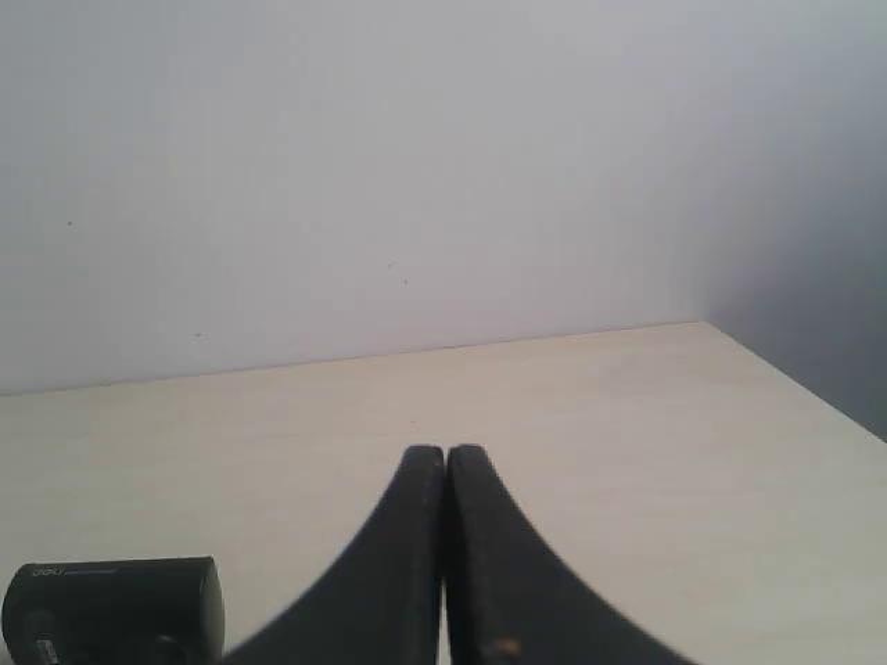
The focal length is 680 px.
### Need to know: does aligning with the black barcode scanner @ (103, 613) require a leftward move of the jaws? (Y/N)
Y

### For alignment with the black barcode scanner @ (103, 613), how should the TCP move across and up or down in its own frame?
left by 15.0cm, down by 16.5cm

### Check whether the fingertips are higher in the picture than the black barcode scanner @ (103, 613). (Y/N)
Y

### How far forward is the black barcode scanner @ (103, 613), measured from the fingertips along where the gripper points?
14.2cm

